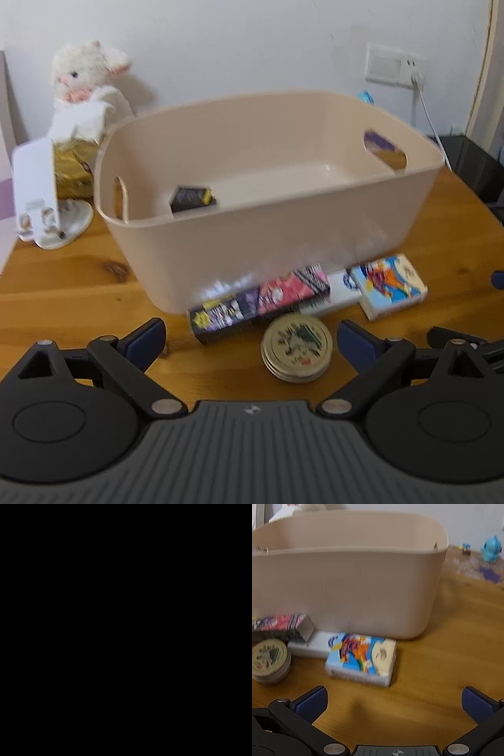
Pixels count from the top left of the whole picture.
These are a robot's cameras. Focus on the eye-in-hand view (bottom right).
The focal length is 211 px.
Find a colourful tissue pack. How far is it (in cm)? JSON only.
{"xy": [362, 659], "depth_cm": 20.2}
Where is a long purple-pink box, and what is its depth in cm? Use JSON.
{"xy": [275, 626], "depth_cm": 20.6}
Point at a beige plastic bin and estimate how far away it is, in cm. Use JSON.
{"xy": [332, 588], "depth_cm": 18.8}
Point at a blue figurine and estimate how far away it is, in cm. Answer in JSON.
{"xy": [492, 549], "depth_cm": 45.3}
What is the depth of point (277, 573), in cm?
17.5
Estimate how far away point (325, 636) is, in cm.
22.9
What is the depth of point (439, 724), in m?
0.18
